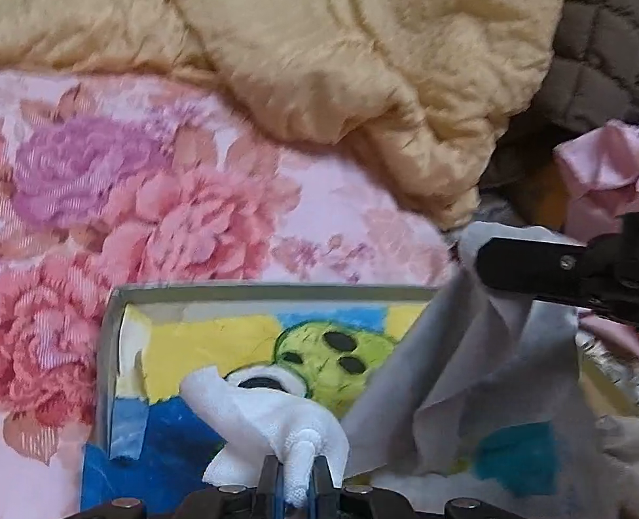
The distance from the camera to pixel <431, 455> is 19.9 cm.
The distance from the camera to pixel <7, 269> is 28.7 cm.
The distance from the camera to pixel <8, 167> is 32.5 cm.
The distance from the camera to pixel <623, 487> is 19.8 cm.
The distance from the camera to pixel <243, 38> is 44.3 cm.
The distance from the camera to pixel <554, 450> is 18.8 cm.
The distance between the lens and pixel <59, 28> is 38.3 cm.
